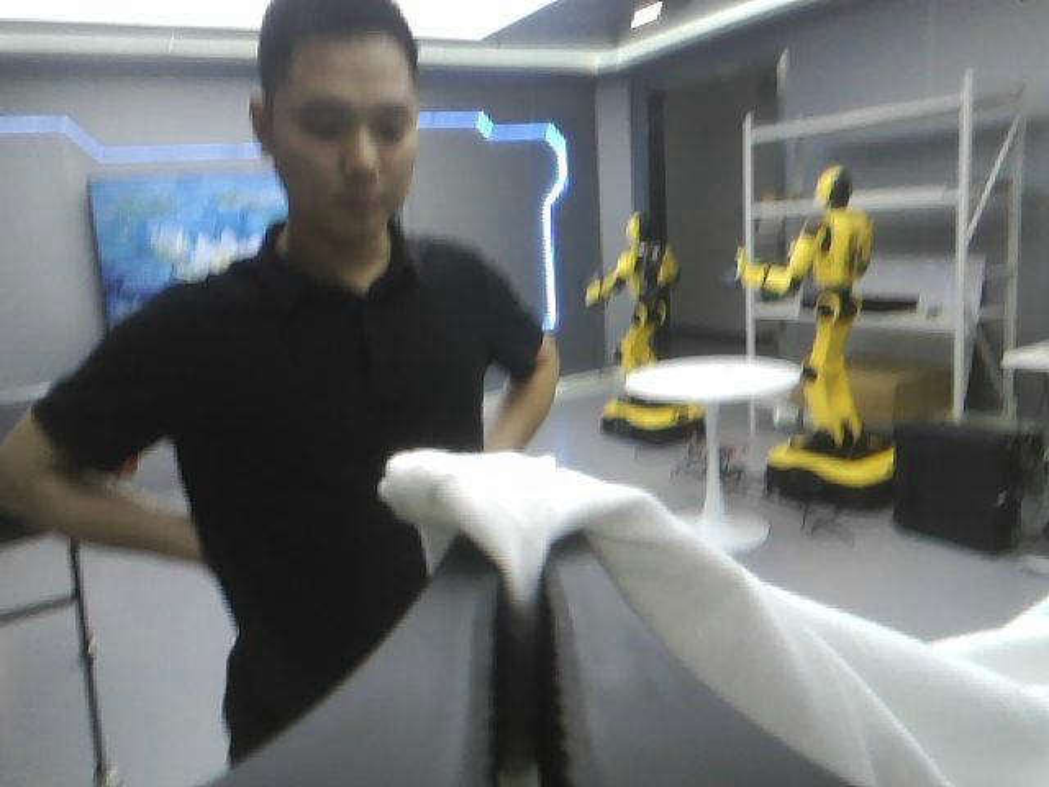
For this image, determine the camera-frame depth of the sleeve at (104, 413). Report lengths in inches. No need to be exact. 29
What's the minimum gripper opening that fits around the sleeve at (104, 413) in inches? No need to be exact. 4
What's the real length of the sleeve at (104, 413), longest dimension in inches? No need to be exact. 6
